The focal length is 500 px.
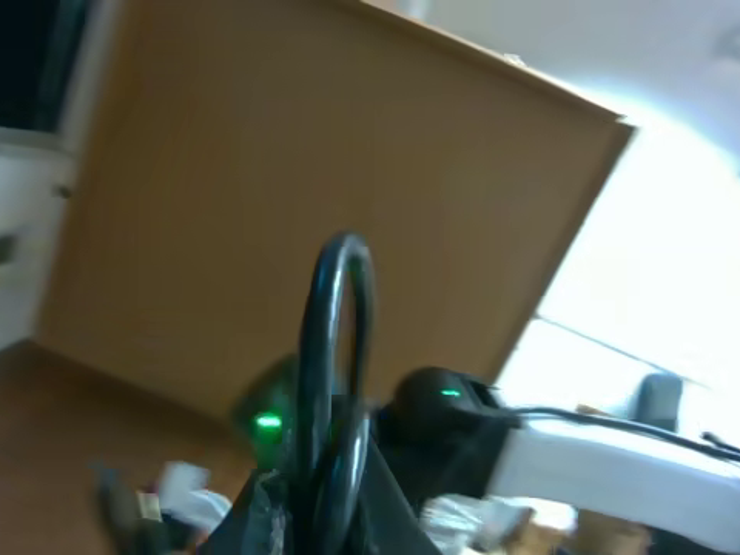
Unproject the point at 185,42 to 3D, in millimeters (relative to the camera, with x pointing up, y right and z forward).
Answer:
(400, -314, 827)

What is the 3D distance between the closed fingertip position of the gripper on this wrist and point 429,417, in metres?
0.238

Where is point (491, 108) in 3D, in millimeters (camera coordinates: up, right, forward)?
(275, 196, 832)

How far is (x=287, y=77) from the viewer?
834 mm

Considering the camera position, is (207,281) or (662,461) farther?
(207,281)

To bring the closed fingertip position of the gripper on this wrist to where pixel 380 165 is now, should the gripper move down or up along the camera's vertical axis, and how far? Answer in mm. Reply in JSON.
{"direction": "up", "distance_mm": 224}

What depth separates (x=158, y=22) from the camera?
2.698 ft

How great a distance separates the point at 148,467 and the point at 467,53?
832mm

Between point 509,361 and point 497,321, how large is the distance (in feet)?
0.260

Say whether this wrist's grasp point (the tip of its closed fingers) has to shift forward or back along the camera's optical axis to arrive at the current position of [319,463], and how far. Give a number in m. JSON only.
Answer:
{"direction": "back", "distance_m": 0.021}

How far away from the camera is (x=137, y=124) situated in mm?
857

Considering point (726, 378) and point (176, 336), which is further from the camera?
point (726, 378)

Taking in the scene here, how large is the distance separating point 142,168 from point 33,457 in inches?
19.66

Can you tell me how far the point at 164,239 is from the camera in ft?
2.948

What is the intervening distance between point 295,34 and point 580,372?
6.961 feet

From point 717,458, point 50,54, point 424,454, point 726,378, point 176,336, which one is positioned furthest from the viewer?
point 726,378

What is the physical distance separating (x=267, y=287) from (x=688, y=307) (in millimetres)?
2055

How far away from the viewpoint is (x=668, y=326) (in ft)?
7.455

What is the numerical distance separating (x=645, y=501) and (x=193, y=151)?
0.808 meters

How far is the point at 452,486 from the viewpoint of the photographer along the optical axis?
12.54 inches

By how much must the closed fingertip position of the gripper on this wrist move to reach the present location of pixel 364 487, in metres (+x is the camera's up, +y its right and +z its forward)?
(0.005, 0.007, -0.025)

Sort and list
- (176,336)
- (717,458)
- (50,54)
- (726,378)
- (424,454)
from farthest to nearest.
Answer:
1. (726,378)
2. (176,336)
3. (50,54)
4. (717,458)
5. (424,454)

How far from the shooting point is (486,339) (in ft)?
3.006

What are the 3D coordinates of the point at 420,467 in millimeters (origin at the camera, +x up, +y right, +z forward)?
(-119, 31, 316)

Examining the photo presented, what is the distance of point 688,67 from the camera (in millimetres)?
1941

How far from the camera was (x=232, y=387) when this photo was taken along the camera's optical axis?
95.2cm

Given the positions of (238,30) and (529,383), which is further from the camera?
(529,383)
